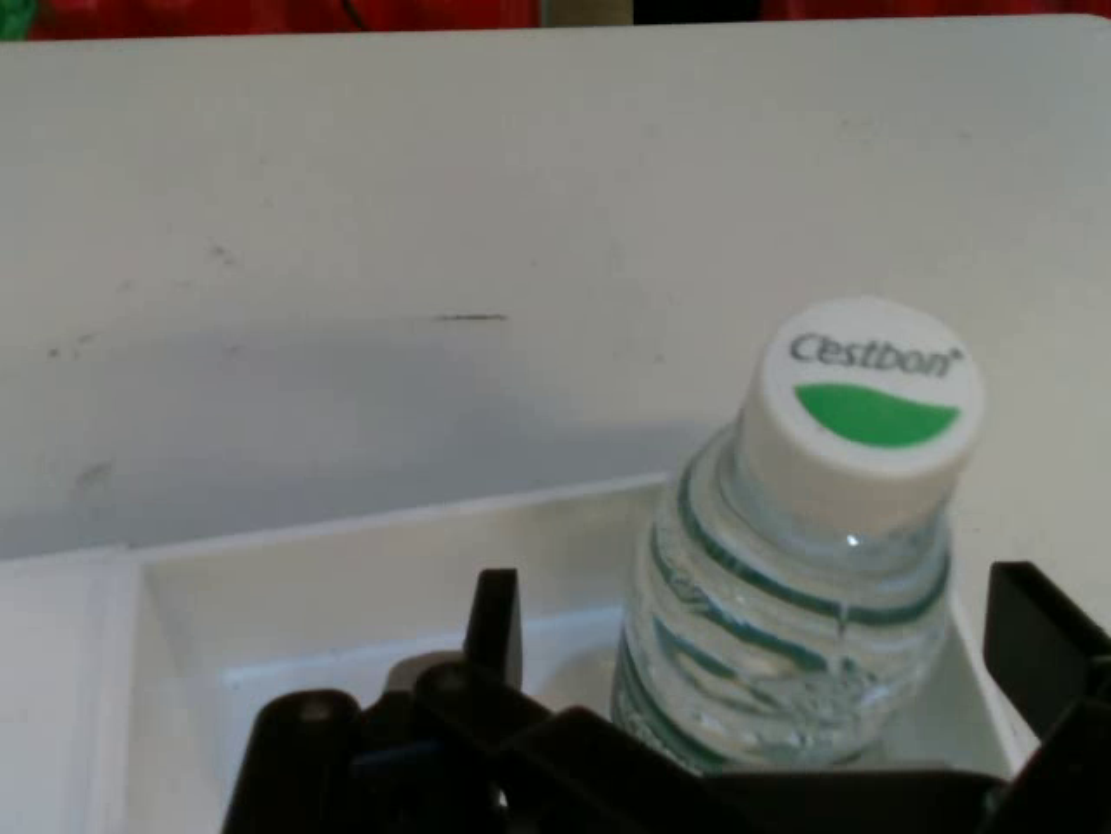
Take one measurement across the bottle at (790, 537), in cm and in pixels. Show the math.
True span ≈ 5.1 cm
Edge pixels: (654, 513), (950, 565)
Span in pixels = sqrt((950 - 654)^2 + (565 - 513)^2) = 301 px
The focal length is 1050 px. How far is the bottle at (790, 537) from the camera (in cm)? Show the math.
Depth = focal length * true span / span in pixels = 1050 * 5.1 / 301 = 17.8 cm
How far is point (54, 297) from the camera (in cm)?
40.6
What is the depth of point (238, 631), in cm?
29.5
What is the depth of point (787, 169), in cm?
43.7
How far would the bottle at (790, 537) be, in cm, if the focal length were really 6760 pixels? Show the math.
Depth = focal length * true span / span in pixels = 6760 * 5.1 / 301 = 114.5 cm
